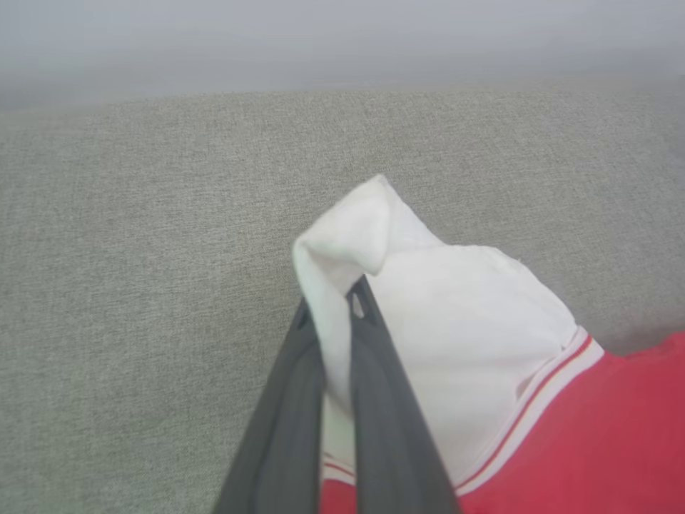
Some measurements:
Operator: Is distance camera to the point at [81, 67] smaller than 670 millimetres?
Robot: yep
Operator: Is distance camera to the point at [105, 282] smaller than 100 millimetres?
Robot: nope
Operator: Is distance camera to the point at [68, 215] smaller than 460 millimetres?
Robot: yep
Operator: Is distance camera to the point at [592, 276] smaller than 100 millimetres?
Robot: nope
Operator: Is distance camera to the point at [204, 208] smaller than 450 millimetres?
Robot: yep
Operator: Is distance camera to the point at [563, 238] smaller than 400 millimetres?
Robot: yep
